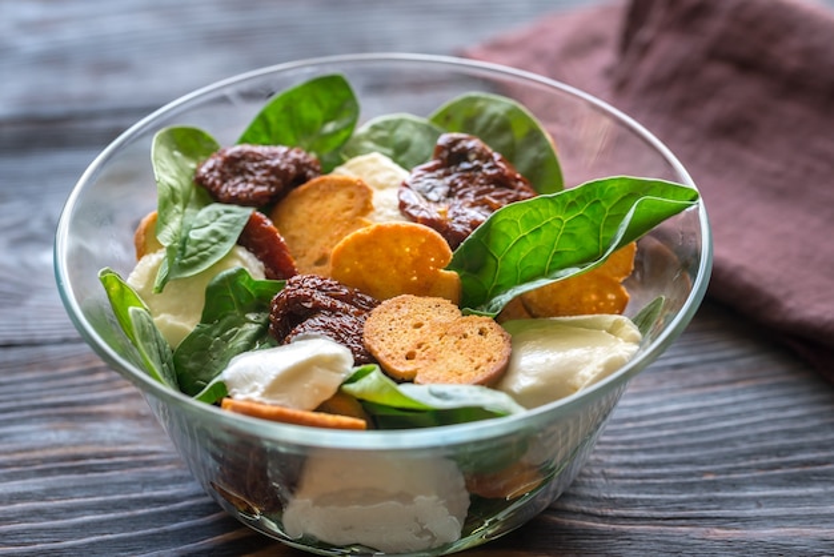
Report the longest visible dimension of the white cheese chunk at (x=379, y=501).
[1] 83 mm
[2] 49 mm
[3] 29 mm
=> [2] 49 mm
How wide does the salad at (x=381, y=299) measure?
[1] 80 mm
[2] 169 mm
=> [2] 169 mm
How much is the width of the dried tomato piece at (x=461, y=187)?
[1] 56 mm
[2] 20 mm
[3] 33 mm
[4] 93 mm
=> [3] 33 mm
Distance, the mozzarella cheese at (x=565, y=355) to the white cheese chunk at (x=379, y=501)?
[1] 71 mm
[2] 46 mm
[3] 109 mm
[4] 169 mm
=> [1] 71 mm
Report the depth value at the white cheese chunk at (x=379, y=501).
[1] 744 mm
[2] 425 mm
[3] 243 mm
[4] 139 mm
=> [2] 425 mm
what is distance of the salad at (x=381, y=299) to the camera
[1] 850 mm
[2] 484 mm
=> [2] 484 mm
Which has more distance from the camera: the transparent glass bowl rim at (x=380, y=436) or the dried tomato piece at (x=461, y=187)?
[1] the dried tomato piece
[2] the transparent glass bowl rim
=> [1] the dried tomato piece
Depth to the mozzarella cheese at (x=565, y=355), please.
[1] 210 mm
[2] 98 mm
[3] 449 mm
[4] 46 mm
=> [3] 449 mm
